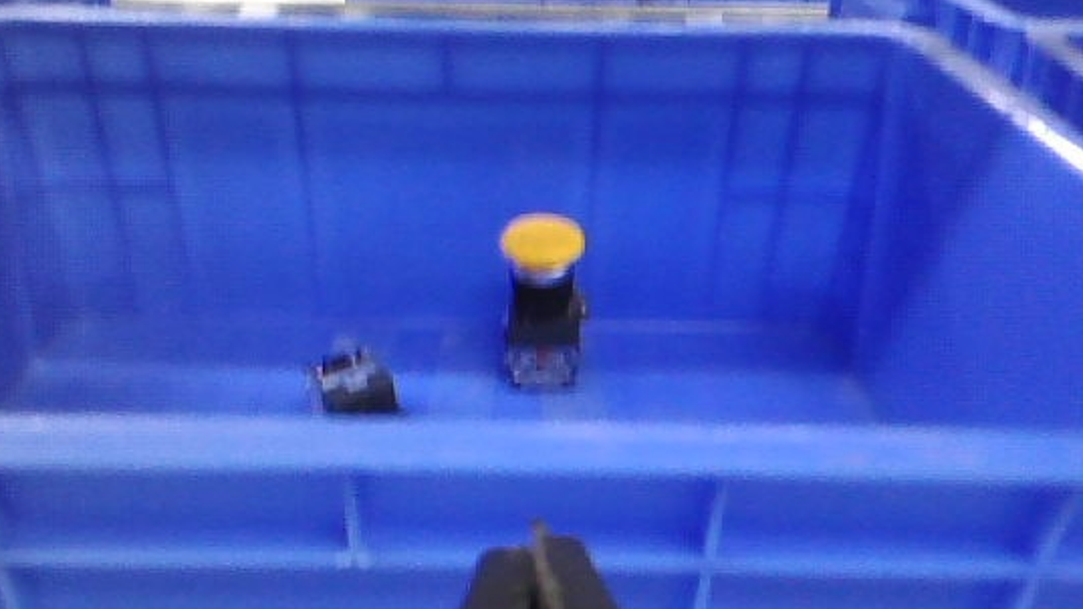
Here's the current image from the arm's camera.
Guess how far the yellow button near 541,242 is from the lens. 41.4cm
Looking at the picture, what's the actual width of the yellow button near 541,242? 3.5cm
